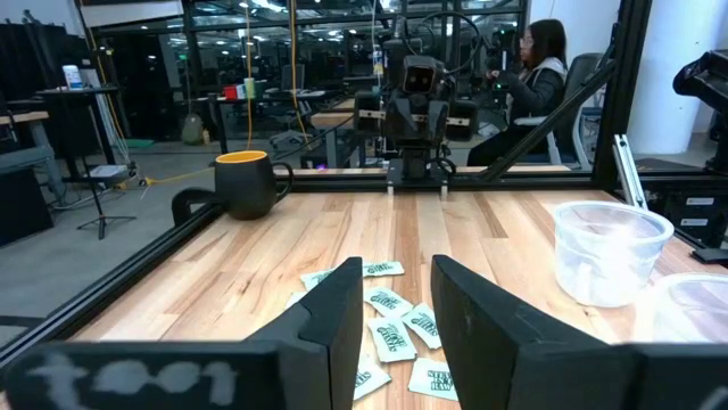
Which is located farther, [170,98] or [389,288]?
[170,98]

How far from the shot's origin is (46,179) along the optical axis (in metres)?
3.19

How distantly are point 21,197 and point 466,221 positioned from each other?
334.8 cm

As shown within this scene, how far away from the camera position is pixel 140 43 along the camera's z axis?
4112mm

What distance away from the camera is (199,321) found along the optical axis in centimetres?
38.7

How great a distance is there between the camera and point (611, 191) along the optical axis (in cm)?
71.0

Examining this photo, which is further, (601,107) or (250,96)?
(250,96)

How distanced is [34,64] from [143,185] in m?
1.35

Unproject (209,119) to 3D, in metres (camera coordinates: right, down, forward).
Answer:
(-1.896, -1.081, 4.426)

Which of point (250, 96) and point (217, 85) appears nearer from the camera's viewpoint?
point (250, 96)

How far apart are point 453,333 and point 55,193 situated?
13.086ft

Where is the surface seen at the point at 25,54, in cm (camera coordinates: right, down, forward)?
(-301.1, -136.2, 322.3)

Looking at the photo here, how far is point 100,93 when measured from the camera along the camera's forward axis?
125.17 inches

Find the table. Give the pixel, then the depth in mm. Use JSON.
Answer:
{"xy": [250, 279], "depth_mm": 461}

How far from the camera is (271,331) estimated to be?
62 millimetres

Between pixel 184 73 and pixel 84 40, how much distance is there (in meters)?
0.93

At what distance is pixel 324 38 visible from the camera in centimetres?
375.9

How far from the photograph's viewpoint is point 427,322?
0.37 meters
